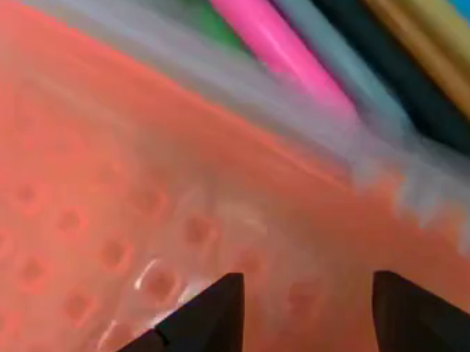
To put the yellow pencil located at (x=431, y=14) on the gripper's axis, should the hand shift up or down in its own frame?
up

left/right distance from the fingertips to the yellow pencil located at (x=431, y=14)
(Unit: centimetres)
3.2 right

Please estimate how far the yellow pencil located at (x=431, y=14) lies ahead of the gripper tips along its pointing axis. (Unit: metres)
0.030

